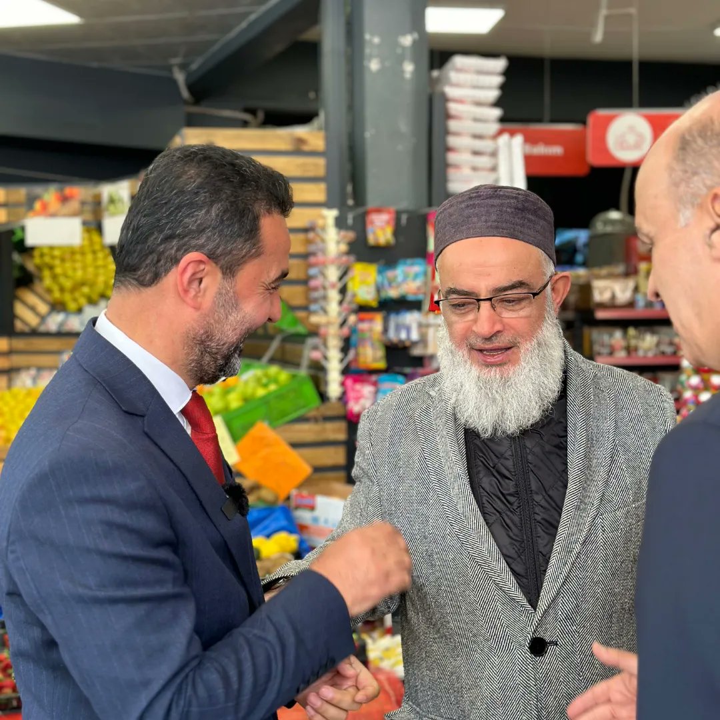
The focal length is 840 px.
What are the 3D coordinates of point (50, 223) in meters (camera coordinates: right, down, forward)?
(-2.33, -1.03, 6.29)

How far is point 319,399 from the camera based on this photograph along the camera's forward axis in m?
4.71

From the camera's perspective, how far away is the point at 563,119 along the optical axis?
11461 millimetres

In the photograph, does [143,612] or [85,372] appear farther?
[85,372]

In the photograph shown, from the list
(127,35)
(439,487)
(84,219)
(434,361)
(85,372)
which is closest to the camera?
(85,372)

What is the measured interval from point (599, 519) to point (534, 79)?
10.3m

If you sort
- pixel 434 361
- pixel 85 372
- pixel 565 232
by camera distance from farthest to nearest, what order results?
pixel 565 232 > pixel 434 361 > pixel 85 372

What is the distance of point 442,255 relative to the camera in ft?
7.07

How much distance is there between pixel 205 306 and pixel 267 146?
173 inches

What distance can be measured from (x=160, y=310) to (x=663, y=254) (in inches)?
33.1

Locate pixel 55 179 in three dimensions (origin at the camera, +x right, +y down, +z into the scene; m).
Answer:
(-4.07, -2.42, 11.17)

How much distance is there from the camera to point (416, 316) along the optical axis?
5.05 m

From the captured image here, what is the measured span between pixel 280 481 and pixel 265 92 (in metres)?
7.70

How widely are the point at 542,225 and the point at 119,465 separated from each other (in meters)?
1.32

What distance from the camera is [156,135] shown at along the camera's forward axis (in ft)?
34.0

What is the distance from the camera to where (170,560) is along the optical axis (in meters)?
1.24

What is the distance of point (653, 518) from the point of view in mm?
936

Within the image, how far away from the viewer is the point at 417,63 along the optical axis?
5.80 m

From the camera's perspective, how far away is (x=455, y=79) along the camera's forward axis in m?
5.59

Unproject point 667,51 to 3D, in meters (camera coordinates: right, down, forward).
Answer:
(3.99, -4.00, 10.84)

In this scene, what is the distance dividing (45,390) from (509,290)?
1132 mm

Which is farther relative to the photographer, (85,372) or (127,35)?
(127,35)

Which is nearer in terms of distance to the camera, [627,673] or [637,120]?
[627,673]
